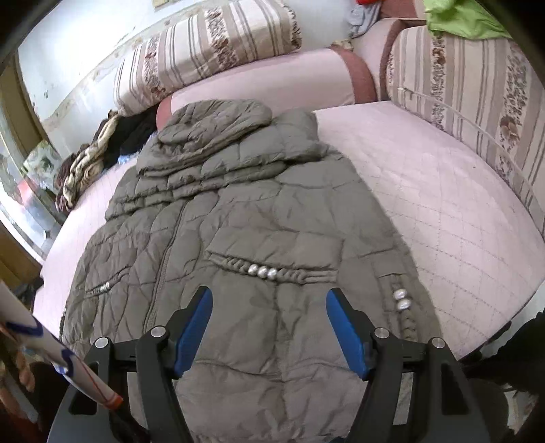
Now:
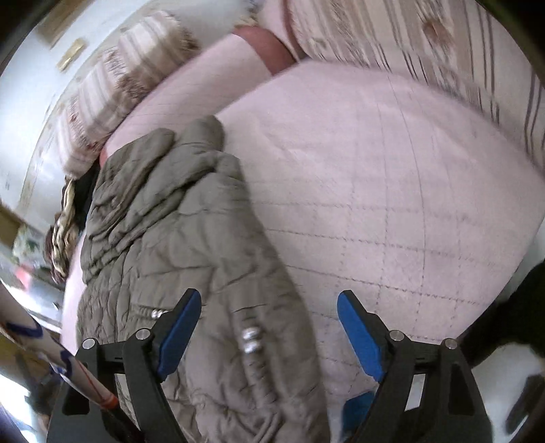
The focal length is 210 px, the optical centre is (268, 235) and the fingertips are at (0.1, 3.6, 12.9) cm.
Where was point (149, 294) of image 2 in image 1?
[251, 245]
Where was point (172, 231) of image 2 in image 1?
[278, 195]
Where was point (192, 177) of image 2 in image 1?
[301, 157]
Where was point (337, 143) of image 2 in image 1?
[426, 182]
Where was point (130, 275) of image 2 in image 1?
[203, 223]
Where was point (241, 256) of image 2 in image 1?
[382, 236]
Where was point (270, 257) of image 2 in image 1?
[404, 242]
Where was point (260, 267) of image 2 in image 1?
[400, 247]
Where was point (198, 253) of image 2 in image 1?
[324, 222]
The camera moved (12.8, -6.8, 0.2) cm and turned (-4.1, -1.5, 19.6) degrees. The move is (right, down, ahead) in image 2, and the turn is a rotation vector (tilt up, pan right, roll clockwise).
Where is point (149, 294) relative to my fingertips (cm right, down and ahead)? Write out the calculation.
Match in image 1: (251, 245)
Lens distortion: too large to triangulate
Estimated depth: about 21.6 cm
Right of the camera: about -14.4 cm
Down from the camera: about 7.1 cm
From the fingertips = (right, down, depth) - fingertips = (-14.4, 7.1, 21.6) - (0.1, 3.6, 12.9) = (-14.5, 3.5, 8.7) cm
Between the fingers? no
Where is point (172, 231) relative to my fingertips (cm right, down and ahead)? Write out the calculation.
Match in image 1: (278, 195)
Lens distortion: too large to triangulate
Estimated depth: about 26.2 cm
Right of the camera: about -13.0 cm
Down from the camera: about -0.5 cm
From the fingertips = (right, down, depth) - fingertips = (-13.0, -0.5, 26.2) - (0.1, 3.6, 12.9) = (-13.1, -4.1, 13.3) cm
Between the fingers? no
